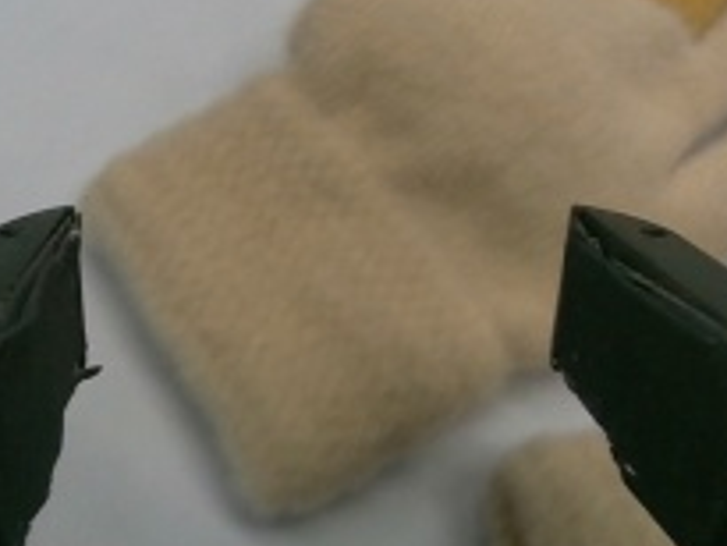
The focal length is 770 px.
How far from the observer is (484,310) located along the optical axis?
0.467 ft

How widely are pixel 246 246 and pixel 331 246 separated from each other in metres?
0.015

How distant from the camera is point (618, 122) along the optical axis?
0.158 meters

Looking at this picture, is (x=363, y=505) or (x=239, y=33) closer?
(x=363, y=505)

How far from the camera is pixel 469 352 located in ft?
0.452

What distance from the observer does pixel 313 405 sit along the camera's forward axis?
0.128 m

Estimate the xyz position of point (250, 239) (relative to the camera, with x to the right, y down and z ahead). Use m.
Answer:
(-0.021, -0.006, 0.138)

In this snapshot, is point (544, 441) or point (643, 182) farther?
point (643, 182)

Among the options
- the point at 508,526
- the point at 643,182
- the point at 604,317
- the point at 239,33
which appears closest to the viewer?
the point at 604,317

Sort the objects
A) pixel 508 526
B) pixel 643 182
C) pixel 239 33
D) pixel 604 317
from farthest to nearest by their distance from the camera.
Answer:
pixel 239 33, pixel 643 182, pixel 508 526, pixel 604 317

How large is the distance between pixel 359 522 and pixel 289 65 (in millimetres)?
88

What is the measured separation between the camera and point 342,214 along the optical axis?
14.3 centimetres

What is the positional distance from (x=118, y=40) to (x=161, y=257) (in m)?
0.073

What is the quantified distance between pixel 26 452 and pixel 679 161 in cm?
14.2

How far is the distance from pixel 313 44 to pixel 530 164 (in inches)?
1.89

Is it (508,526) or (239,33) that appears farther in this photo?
(239,33)

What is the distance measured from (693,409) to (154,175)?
0.322 ft

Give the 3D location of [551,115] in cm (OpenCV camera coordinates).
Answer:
(3.5, -3.0, 15.1)

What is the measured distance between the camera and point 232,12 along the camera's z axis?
0.187m

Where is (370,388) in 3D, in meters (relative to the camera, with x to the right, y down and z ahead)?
(0.001, 0.019, 0.131)

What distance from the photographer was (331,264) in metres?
0.139

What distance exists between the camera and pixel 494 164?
14.8cm

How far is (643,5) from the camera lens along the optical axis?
0.575ft
